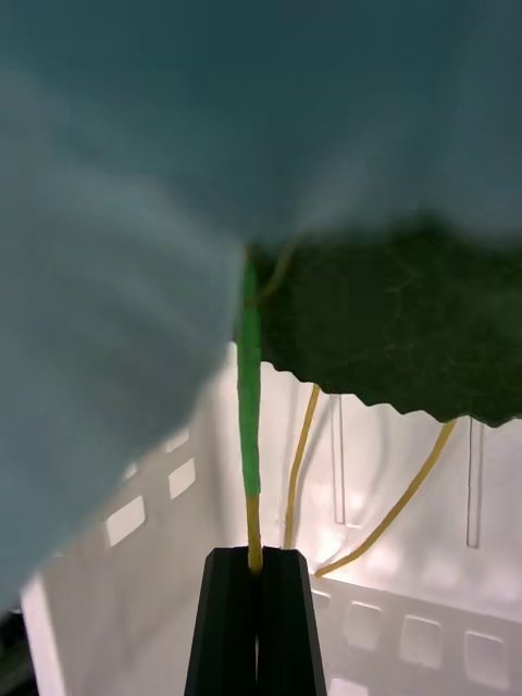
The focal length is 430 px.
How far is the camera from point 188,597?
0.225m

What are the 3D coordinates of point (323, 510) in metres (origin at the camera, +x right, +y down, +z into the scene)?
(0.033, 0.082, 0.216)

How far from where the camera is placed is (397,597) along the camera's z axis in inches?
8.09

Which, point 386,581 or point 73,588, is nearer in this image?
point 73,588

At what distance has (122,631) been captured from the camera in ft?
0.613

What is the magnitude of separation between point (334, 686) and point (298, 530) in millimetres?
68

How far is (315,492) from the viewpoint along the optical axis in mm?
216

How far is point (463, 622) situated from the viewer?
0.190 metres

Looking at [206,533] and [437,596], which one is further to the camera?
[206,533]

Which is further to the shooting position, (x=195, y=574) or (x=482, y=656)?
(x=195, y=574)

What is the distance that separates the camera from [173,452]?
0.212m

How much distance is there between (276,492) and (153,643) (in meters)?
0.091

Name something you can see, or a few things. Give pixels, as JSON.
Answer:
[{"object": "blue stem", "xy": [249, 401]}]

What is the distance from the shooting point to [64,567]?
0.530ft

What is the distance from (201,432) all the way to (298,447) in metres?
0.052

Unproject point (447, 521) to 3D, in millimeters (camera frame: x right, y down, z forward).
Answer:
(85, 78, 191)

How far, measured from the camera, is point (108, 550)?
179mm

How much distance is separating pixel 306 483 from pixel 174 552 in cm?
7.5
